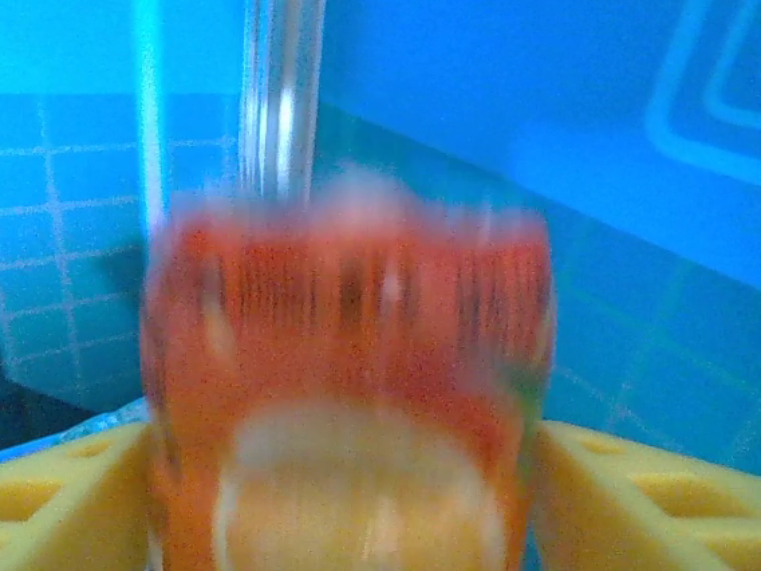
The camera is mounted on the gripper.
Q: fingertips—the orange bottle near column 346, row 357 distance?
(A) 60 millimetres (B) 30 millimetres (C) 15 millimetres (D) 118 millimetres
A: B
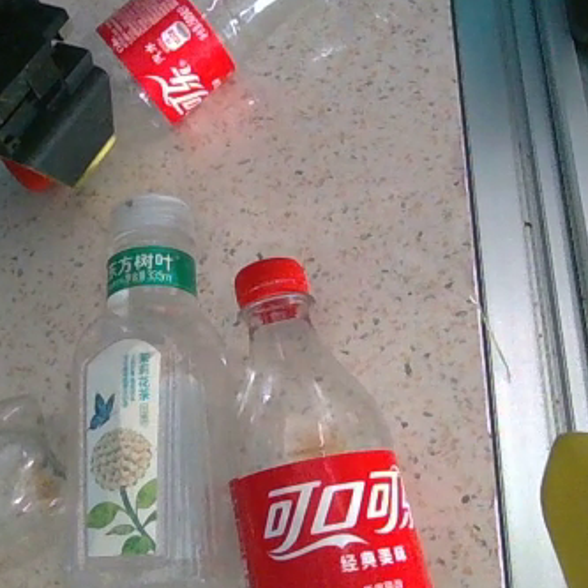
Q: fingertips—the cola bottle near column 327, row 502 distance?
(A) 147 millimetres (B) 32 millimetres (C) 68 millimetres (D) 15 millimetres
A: A
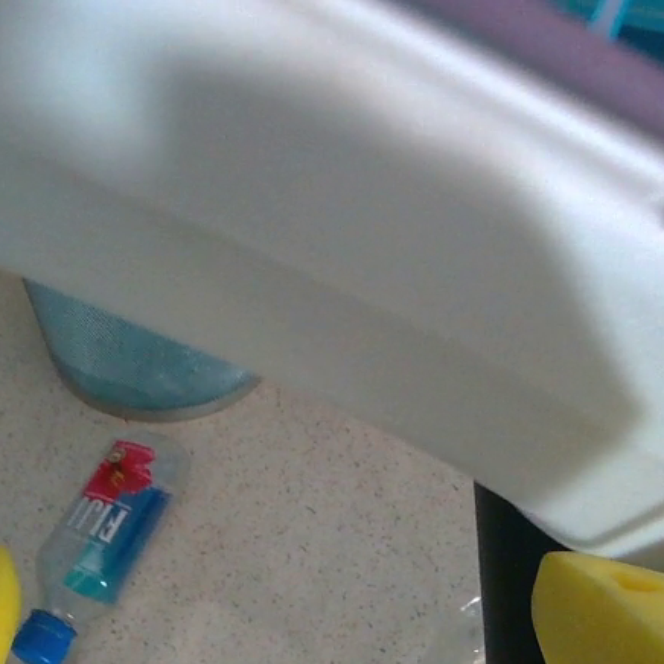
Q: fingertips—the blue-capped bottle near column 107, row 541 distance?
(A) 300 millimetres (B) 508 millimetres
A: A
